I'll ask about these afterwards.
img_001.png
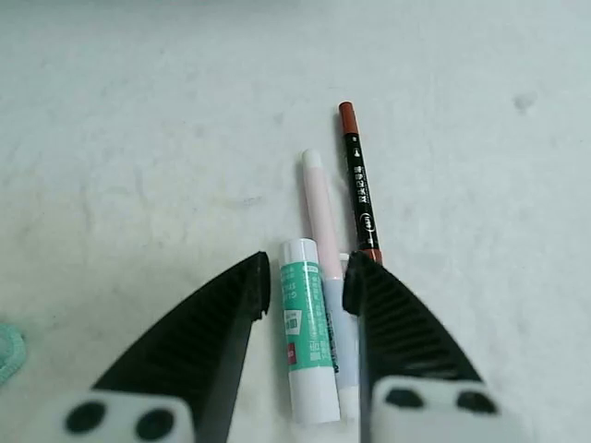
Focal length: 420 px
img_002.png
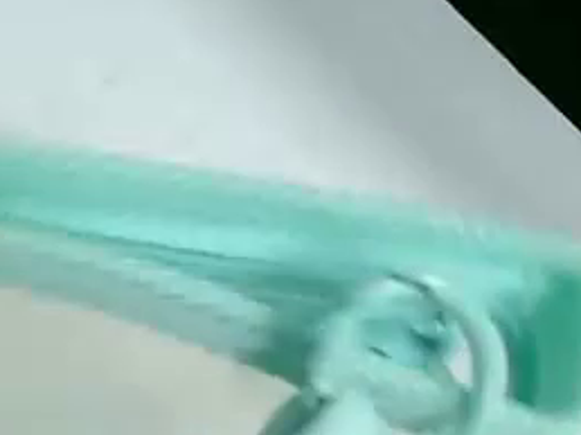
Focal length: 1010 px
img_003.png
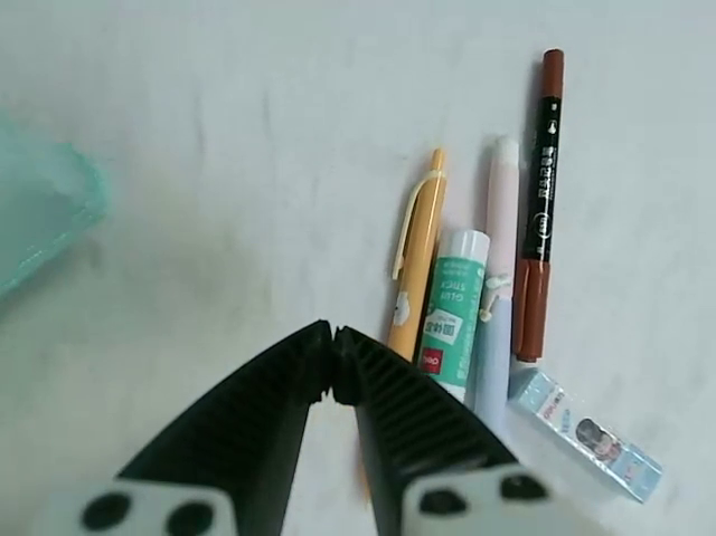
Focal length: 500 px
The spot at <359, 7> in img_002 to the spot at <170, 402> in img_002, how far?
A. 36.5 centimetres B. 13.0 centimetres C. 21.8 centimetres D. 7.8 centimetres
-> C. 21.8 centimetres
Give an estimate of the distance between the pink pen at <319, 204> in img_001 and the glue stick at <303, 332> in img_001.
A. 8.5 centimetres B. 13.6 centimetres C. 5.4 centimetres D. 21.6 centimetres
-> A. 8.5 centimetres
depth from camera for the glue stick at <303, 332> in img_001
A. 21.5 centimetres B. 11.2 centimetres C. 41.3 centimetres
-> A. 21.5 centimetres
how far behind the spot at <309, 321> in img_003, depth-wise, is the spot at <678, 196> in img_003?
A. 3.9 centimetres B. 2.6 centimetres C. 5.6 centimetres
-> A. 3.9 centimetres
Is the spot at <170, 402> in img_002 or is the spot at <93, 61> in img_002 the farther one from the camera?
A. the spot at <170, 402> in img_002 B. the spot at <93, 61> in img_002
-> B. the spot at <93, 61> in img_002
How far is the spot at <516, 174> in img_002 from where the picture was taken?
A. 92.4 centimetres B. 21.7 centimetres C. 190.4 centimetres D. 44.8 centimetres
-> D. 44.8 centimetres
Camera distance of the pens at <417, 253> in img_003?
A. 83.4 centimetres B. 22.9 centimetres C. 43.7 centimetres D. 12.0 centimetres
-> B. 22.9 centimetres
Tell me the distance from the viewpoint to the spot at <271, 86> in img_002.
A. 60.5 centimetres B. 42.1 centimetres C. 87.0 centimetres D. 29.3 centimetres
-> B. 42.1 centimetres
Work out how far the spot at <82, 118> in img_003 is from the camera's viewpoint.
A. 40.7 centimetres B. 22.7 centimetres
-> B. 22.7 centimetres
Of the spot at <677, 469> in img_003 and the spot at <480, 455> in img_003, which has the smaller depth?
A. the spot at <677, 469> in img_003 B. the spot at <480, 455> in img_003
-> B. the spot at <480, 455> in img_003
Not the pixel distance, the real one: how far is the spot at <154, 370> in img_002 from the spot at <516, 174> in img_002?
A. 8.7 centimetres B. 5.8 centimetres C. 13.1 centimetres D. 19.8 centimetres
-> D. 19.8 centimetres
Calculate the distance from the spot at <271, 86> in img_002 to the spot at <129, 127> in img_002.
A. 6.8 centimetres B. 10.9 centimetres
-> A. 6.8 centimetres
